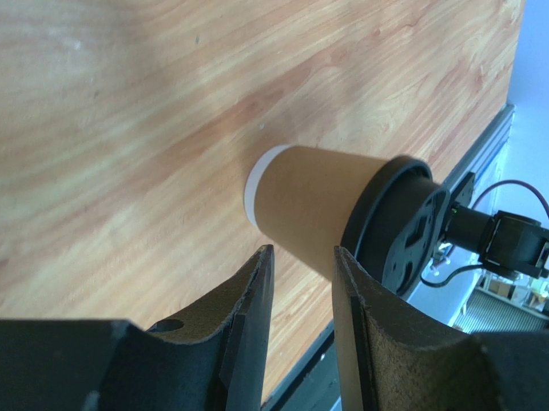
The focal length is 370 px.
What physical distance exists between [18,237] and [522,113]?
0.81 meters

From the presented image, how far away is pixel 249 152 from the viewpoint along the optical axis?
0.23 m

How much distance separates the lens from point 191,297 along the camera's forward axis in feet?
0.77

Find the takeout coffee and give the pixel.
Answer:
[316, 206]

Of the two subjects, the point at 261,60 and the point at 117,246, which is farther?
the point at 261,60

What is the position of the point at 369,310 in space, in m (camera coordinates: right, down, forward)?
(0.022, 0.024, 0.082)

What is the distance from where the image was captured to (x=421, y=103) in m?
0.38

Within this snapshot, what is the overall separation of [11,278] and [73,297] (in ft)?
0.09

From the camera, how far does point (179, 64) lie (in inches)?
7.05

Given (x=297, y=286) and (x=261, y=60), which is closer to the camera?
(x=261, y=60)

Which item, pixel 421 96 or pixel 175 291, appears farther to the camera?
pixel 421 96

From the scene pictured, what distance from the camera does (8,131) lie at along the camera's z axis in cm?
14.1

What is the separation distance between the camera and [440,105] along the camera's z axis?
42.0 centimetres

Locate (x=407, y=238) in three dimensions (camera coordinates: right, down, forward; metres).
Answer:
(0.070, 0.018, 0.191)

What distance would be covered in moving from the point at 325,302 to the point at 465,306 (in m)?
0.83

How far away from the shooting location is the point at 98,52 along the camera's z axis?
0.502ft

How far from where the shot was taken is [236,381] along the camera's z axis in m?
0.07

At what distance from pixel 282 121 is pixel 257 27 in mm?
60
